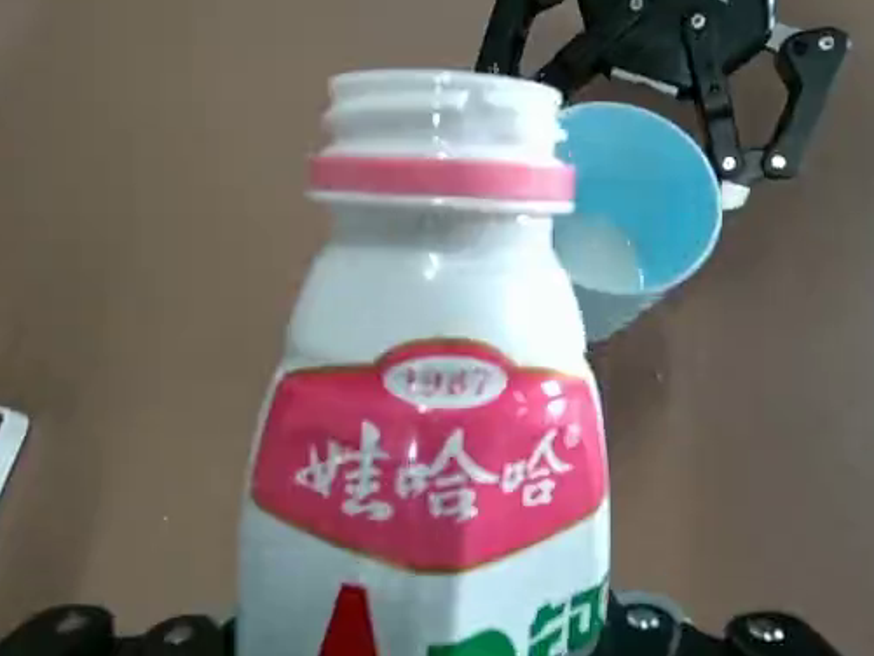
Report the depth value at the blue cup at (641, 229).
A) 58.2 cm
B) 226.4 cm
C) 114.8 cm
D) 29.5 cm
D)
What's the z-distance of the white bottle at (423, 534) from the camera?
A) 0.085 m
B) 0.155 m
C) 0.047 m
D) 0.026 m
A)
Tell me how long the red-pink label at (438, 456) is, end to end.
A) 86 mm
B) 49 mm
B)
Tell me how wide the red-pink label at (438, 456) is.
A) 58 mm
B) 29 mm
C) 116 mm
B)
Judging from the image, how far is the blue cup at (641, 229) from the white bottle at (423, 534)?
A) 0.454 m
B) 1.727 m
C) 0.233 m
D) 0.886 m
C)
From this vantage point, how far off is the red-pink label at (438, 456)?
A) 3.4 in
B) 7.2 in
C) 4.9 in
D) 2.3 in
A)
